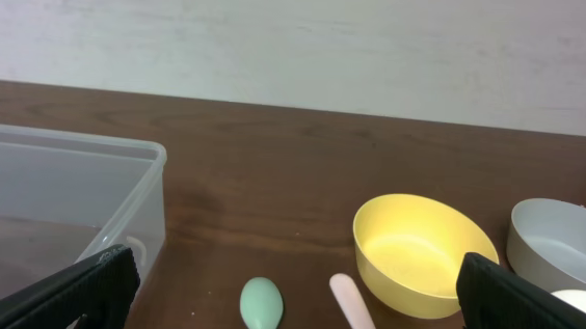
what depth is the point at [86, 250] at
Roughly is fine.

Somewhere near 187 mm.

Distance between the point at [286, 136] and the point at [293, 22] please
Roughly is fine.

I'd say 181 mm.

depth from camera for the point at [79, 72]
Roughly is fine.

Approximately 587 mm.

